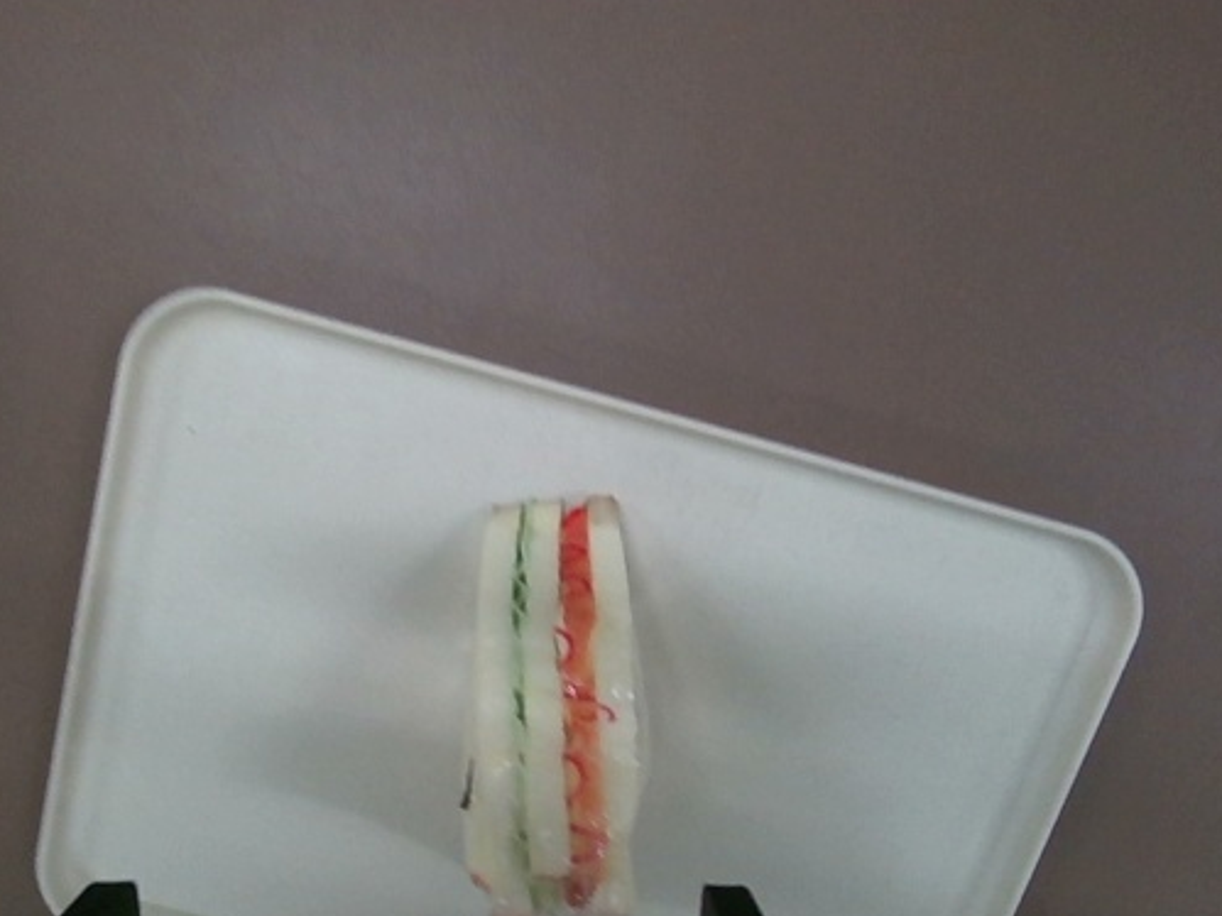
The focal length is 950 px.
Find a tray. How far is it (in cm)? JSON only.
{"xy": [273, 608], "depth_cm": 36.2}
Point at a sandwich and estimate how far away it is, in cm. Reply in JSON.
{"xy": [562, 718], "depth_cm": 30.1}
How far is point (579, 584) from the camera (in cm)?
33.1
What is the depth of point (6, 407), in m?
0.350
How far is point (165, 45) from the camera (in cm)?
32.2
